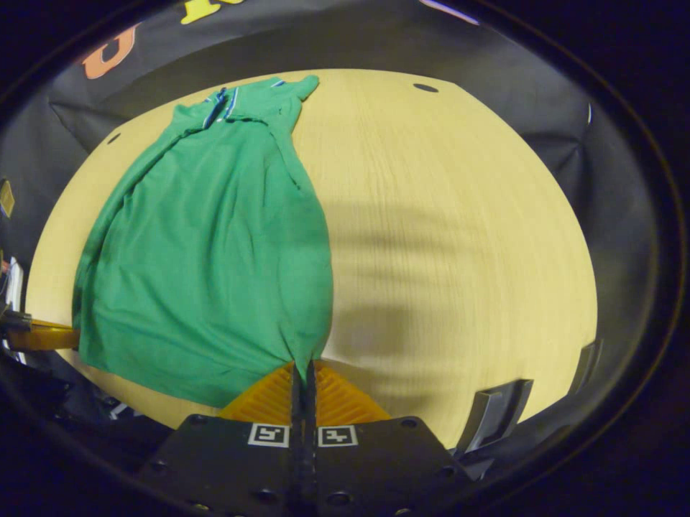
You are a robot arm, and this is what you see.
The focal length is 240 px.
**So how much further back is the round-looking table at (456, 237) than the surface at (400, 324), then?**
3.2 cm

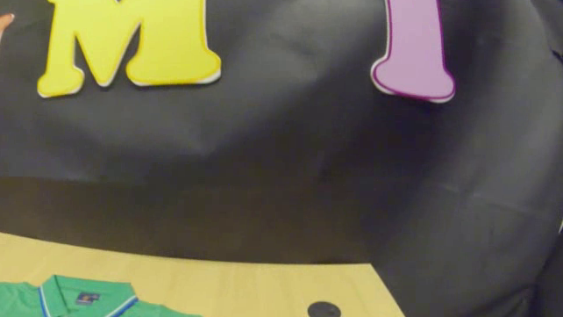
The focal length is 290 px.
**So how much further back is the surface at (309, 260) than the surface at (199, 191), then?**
9.7 cm

